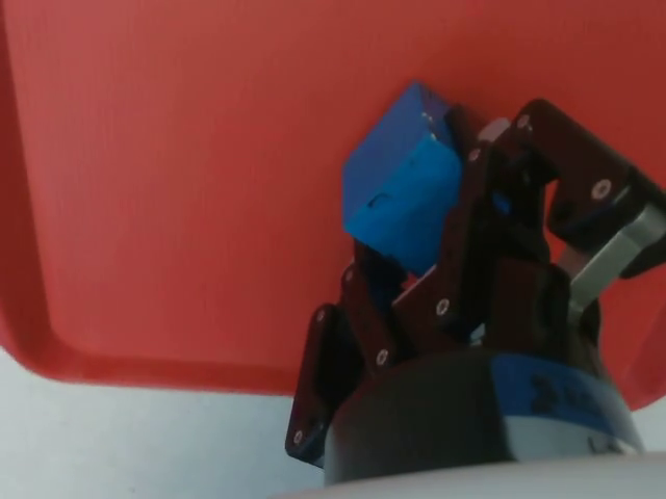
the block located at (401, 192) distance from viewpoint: 0.227 m
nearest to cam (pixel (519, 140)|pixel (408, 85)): pixel (519, 140)
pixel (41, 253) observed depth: 0.305 m
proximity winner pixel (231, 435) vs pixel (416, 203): pixel (416, 203)
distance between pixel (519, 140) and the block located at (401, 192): 0.050 m
